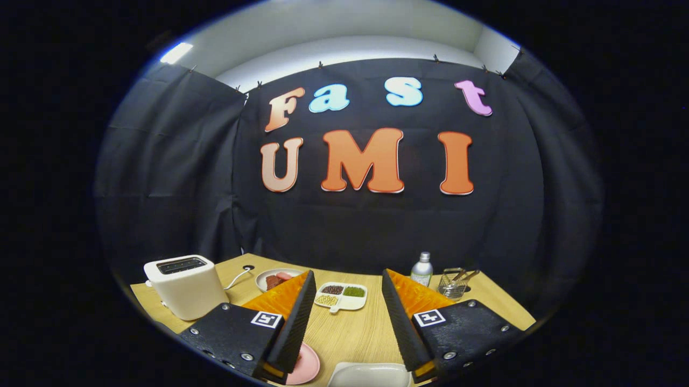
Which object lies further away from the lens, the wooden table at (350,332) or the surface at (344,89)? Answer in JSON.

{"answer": "surface at (344,89)"}

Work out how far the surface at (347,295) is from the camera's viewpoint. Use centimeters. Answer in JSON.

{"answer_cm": 44.5}

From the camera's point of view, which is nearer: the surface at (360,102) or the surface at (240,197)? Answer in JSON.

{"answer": "surface at (360,102)"}

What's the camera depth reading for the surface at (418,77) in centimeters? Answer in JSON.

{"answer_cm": 65.3}

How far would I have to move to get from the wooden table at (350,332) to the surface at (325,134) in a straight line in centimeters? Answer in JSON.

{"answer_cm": 88.1}

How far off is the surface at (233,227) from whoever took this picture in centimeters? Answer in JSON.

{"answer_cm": 97.9}

